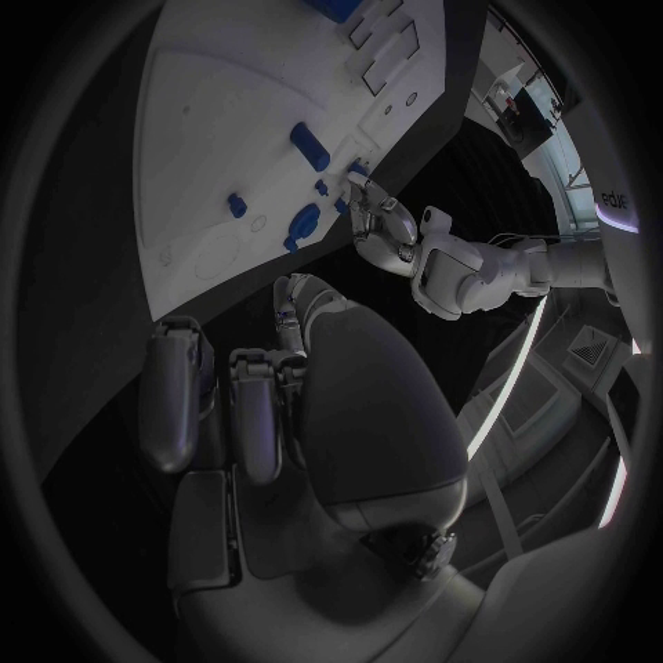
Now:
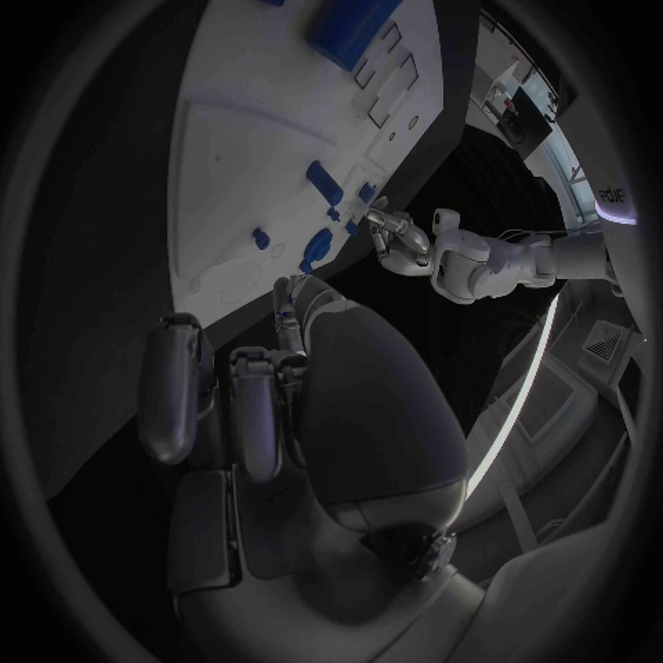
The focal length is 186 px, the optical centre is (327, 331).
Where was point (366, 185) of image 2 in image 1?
[358, 160]
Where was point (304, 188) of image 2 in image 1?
[288, 153]
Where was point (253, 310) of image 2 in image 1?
[233, 288]
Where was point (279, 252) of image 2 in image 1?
[261, 225]
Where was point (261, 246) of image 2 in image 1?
[237, 213]
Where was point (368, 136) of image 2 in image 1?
[361, 104]
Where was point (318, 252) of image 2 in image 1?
[304, 228]
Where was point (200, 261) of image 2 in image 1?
[169, 229]
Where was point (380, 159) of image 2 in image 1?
[374, 133]
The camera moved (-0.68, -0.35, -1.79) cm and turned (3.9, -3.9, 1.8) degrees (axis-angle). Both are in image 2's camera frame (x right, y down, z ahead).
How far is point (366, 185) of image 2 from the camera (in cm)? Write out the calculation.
In image 1: (358, 160)
Lens distortion: too large to triangulate
Depth ≈ 26.4 cm
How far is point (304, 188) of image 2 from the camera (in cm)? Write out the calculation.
In image 1: (288, 153)
Lens distortion: too large to triangulate
Depth ≈ 16.4 cm
